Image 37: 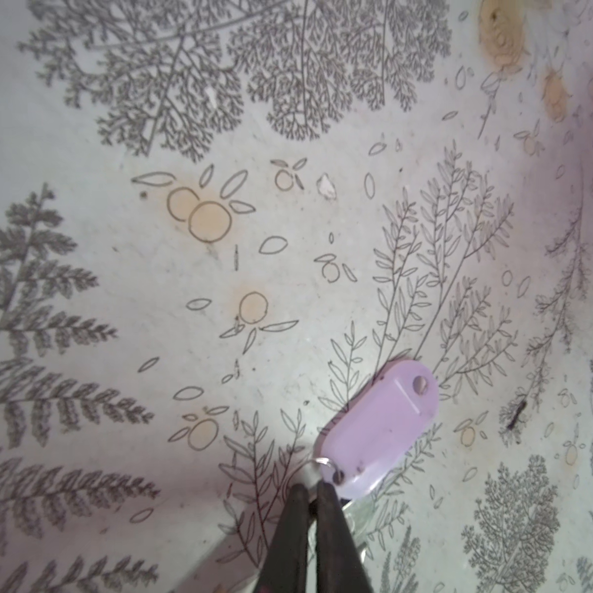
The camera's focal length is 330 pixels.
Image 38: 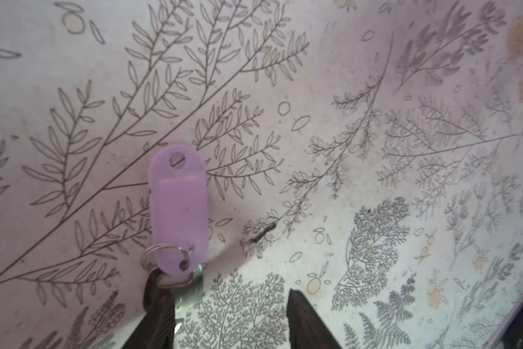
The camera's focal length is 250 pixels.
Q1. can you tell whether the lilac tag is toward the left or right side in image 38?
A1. left

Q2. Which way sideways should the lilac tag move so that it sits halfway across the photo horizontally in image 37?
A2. left

